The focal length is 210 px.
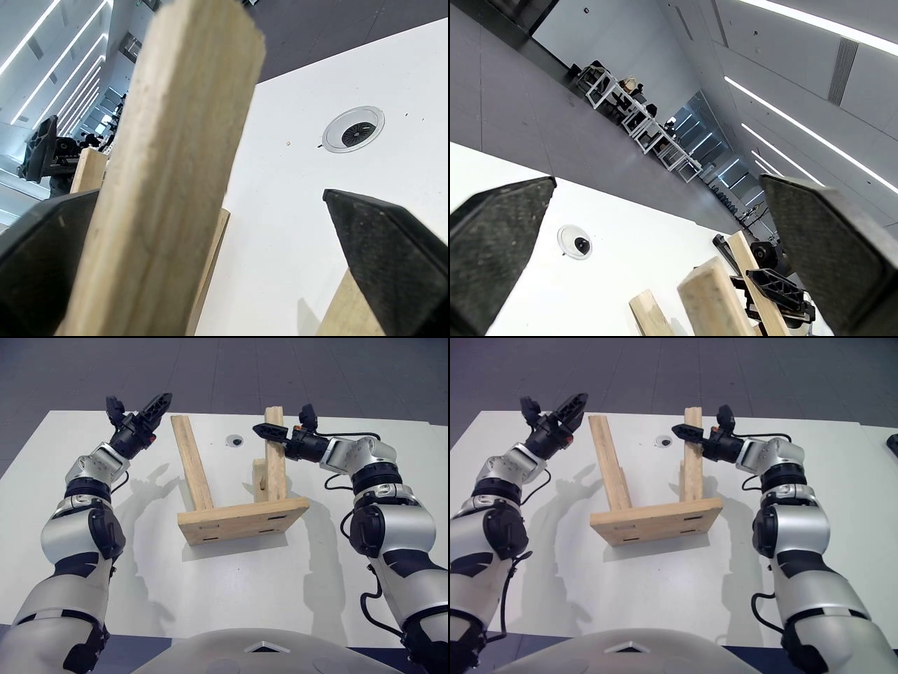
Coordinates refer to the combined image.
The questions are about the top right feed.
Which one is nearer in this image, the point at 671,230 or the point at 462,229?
the point at 462,229

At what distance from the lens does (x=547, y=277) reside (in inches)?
9.26

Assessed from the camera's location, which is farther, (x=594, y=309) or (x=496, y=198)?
(x=594, y=309)

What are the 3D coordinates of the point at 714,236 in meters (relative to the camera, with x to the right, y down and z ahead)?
(0.192, 0.271, 0.952)

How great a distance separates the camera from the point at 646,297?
31.5cm

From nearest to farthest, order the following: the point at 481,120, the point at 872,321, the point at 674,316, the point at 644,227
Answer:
the point at 872,321 < the point at 674,316 < the point at 644,227 < the point at 481,120

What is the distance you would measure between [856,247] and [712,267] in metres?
0.225

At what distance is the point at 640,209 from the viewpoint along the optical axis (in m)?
0.558

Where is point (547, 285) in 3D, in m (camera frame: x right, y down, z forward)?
(-0.133, 0.119, 0.229)

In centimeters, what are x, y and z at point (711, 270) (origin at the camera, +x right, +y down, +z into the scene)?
(4.8, 11.2, 25.2)

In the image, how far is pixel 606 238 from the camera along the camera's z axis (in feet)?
1.188

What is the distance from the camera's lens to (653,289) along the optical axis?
357mm

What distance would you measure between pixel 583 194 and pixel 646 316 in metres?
0.236

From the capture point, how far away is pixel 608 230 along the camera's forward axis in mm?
385

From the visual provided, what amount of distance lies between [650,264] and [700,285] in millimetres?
171

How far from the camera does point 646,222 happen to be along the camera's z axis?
52.7 cm

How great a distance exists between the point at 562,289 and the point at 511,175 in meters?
0.175

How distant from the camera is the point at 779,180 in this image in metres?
0.081

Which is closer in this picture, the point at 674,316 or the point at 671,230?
the point at 674,316

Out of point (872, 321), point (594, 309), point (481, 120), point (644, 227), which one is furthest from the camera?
point (481, 120)

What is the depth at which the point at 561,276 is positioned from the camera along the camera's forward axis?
24.8 cm

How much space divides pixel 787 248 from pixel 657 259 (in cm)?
40.2

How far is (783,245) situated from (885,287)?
0.120 feet
